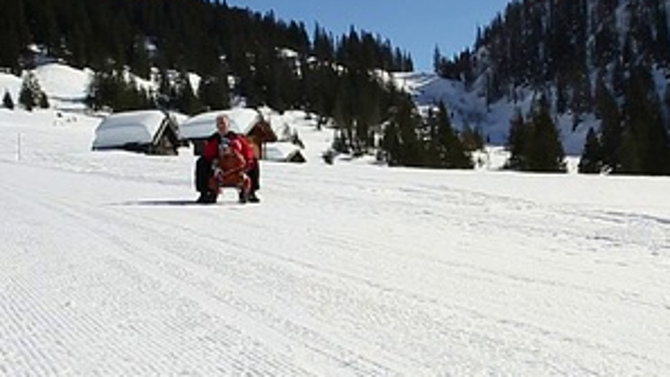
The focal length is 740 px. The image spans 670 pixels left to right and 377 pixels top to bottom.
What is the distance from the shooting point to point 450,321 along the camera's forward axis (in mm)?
4517

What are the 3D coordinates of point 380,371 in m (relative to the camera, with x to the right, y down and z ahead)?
(0.22, 0.89, 3.57)

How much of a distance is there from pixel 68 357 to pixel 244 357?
0.89 m

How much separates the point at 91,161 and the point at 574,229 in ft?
90.8

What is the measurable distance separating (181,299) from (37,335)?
1.14 meters

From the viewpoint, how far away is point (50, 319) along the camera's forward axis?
4.98 m

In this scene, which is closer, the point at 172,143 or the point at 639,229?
the point at 639,229

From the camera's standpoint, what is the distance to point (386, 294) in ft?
17.8

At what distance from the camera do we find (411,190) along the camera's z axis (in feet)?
51.8

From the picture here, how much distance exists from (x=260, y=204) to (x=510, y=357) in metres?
10.3

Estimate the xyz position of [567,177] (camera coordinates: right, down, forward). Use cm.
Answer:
(686, -34, 2110)

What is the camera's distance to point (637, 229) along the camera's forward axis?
8.82 metres

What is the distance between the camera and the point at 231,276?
6.36m

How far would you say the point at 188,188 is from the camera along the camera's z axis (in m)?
18.5

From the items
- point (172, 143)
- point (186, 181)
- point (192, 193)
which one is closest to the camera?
point (192, 193)

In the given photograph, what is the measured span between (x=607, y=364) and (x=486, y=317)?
1.21 metres

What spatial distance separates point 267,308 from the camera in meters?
5.13

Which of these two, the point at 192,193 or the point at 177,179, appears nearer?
the point at 192,193

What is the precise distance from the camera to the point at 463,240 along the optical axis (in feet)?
28.0

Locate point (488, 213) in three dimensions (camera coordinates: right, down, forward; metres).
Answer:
(2.42, 0.39, 11.43)

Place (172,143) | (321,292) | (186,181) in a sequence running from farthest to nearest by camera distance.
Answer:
(172,143)
(186,181)
(321,292)

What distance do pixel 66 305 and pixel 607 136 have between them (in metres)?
77.0
